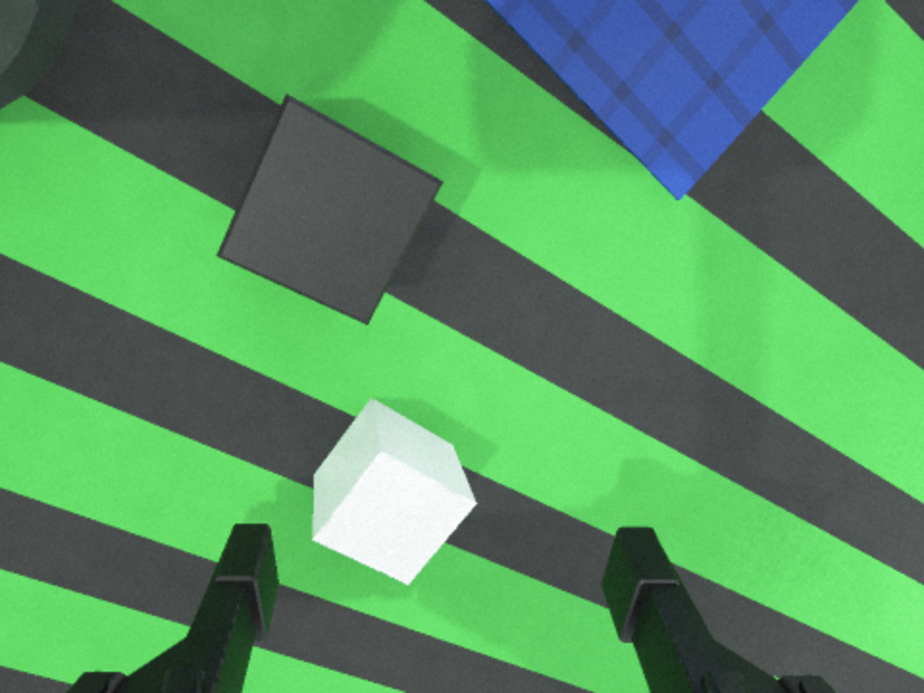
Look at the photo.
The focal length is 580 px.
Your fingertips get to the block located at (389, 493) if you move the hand 12 mm to the left, 22 mm up and 2 mm back.
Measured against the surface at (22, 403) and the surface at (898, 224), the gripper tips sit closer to the surface at (22, 403).
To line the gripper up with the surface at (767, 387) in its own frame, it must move 21 mm up.
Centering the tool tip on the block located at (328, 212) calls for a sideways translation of 22 mm to the left.
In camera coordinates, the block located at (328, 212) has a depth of 99 mm.
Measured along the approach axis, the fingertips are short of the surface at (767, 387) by 40 mm.
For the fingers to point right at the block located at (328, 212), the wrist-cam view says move up.
